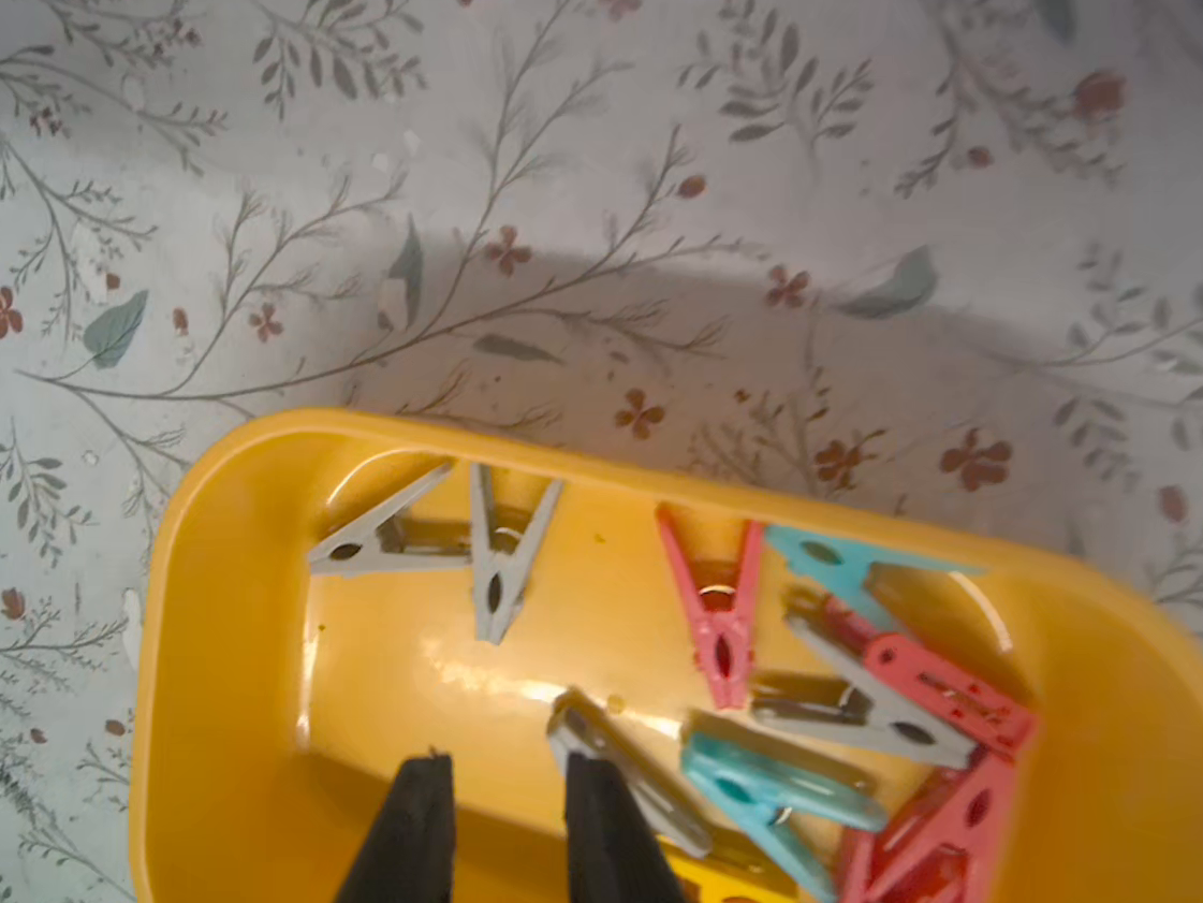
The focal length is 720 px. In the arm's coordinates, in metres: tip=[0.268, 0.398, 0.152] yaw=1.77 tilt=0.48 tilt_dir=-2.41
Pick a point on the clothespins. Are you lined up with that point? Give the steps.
Clothespins: at (880, 709)
Where the gripper would land: (622, 544)
Gap right in the picture ≈ 0.074 m
Gap up in the picture ≈ -0.037 m
Picture right, in the arm's axes = (cos(yaw), sin(yaw)) = (cos(1.77), sin(1.77)) = (-0.198, 0.980)
Picture up, in the arm's axes = (-sin(yaw), cos(yaw)) = (-0.980, -0.198)
Move = gap right × picture right + gap up × picture up = 0.074 × (-0.198, 0.980) + (-0.037) × (-0.980, -0.198) = (0.022, 0.080) m
New position = tip + move = (0.268, 0.398) + (0.022, 0.080) = (0.290, 0.478) m
Length of the move = √(0.022² + 0.080²) = 0.083 m
Lined up (within 0.02 m)? 0.083 ≥ 0.02, so no
